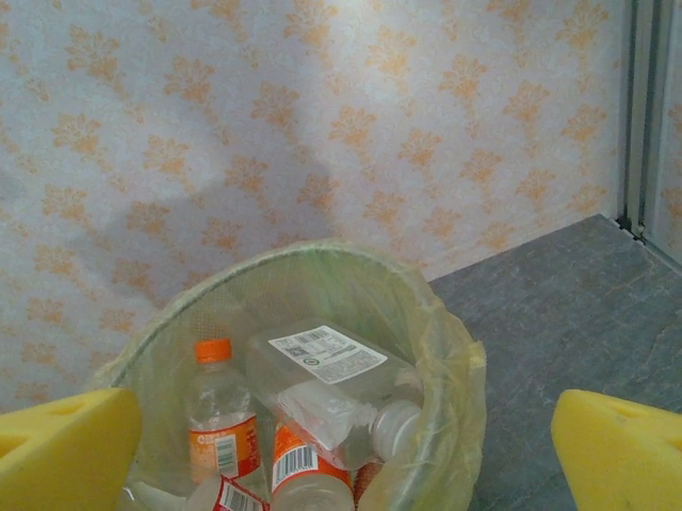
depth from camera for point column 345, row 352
13.4 inches
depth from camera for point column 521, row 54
19.0 inches
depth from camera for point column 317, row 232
23.0 inches
